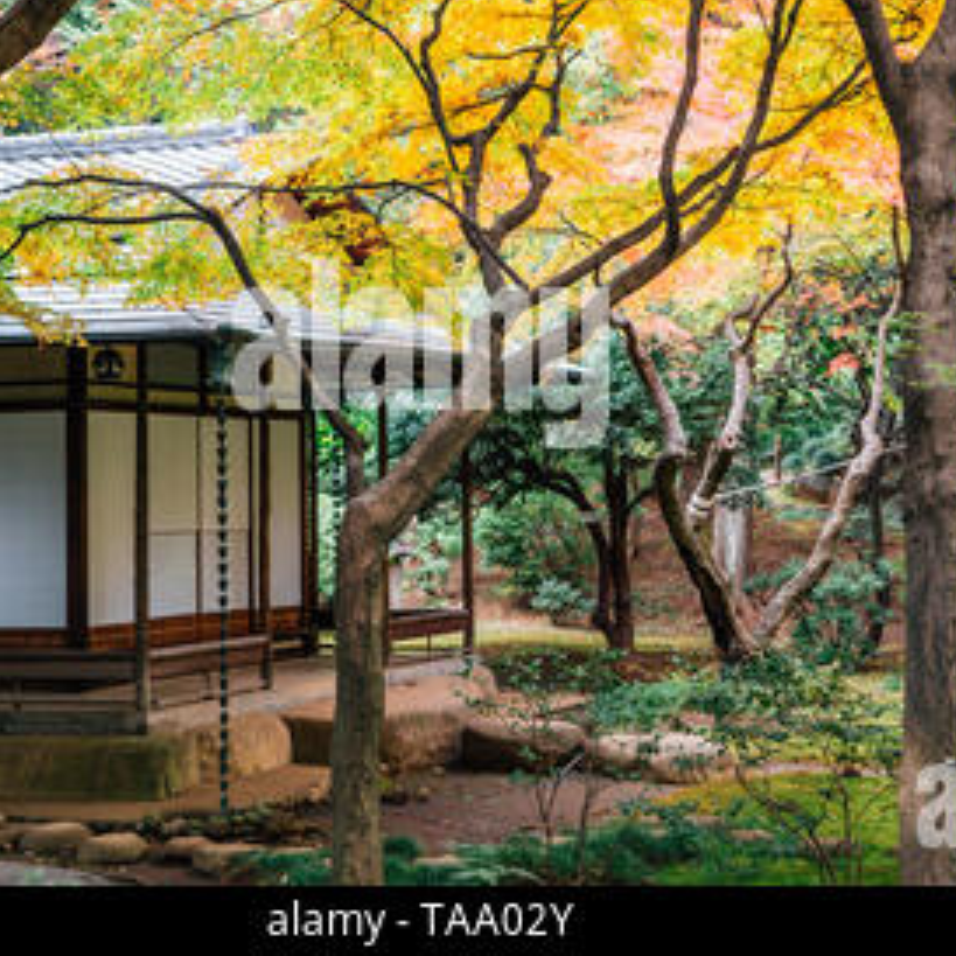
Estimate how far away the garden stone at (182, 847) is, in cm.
862.9
